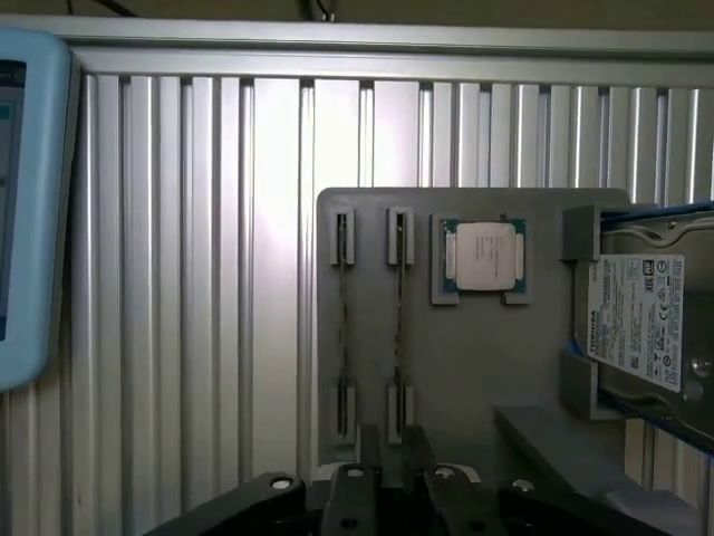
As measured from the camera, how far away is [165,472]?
295 millimetres

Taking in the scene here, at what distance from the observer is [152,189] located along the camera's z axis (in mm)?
291

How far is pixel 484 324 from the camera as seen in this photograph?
0.950 ft

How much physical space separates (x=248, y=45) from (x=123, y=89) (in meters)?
0.090

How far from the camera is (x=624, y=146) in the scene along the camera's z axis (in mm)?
296

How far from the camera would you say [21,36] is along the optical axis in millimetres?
254

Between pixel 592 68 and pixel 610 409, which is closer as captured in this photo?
pixel 610 409

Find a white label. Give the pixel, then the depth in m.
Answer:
(637, 318), 0.221 m

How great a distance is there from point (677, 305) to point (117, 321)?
31.9cm

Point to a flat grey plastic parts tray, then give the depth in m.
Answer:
[468,370], 0.290 m

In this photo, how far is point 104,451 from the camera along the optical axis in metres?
0.294

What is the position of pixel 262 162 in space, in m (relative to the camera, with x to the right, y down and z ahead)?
(-0.062, -0.074, 0.292)

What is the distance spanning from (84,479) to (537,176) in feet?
1.209

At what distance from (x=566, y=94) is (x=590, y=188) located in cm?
6.6

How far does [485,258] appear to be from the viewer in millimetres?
275

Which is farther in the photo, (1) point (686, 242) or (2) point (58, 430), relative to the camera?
(2) point (58, 430)

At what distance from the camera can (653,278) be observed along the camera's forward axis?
21.0 centimetres

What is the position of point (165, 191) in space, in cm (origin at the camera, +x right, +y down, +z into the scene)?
(-12.6, -5.4, 29.0)

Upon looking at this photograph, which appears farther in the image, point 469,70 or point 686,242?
point 469,70
